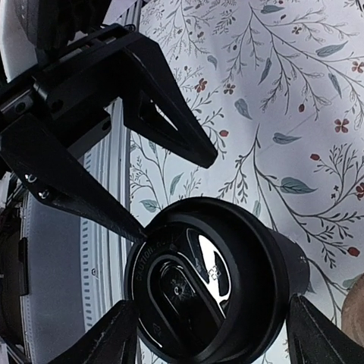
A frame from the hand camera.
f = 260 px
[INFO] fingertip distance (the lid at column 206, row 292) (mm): 10
